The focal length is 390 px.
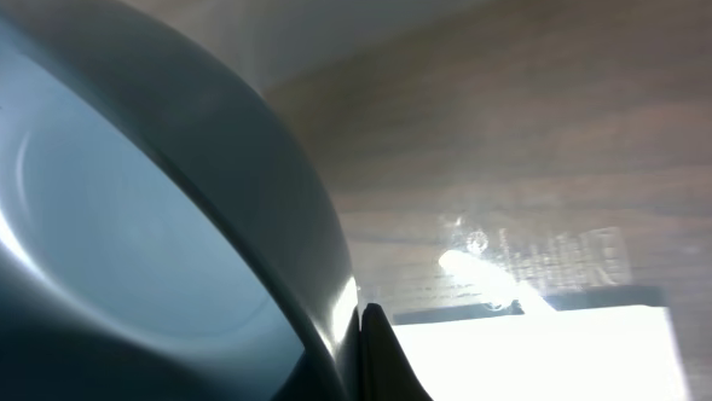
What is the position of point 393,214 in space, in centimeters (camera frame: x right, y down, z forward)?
(1.8, 0.7, 19.0)

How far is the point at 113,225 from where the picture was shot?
4.62 inches

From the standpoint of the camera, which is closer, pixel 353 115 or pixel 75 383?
pixel 75 383

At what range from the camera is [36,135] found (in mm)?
107

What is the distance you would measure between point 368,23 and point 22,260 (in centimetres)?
15.9

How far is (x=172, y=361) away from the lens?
135 millimetres

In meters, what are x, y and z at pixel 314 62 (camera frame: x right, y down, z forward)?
(-0.020, -0.067, 0.189)

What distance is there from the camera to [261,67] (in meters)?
0.201

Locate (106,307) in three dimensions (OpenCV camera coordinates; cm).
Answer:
(-8.5, 3.7, 13.3)

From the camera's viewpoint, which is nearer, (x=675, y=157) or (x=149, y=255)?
(x=149, y=255)

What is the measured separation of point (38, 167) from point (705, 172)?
21.9 cm

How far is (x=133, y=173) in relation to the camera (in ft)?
0.353

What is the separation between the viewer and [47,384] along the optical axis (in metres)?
0.126

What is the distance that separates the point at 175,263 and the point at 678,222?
17.8 centimetres

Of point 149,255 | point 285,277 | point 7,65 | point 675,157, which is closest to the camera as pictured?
point 285,277

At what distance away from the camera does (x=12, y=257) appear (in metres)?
0.125

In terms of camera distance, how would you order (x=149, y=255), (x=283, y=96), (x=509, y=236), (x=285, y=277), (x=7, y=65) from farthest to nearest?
(x=283, y=96) → (x=509, y=236) → (x=149, y=255) → (x=7, y=65) → (x=285, y=277)

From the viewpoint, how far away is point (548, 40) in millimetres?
149

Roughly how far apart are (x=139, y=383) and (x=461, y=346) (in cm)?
13.9

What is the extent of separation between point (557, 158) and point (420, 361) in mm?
120

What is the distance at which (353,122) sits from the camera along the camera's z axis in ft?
0.615

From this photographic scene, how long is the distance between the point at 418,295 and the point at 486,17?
0.422ft
